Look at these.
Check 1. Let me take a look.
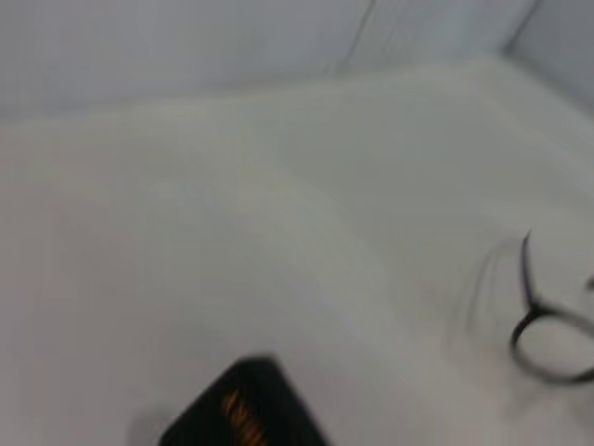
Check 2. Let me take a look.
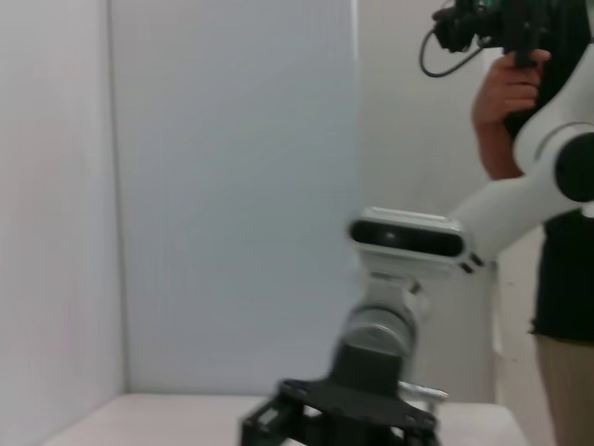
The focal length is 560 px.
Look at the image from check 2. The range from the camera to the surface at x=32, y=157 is 28.0 inches.
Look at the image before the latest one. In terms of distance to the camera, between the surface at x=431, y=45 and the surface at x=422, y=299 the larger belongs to the surface at x=431, y=45.
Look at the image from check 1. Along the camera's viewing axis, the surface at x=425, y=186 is 21.0 inches out.
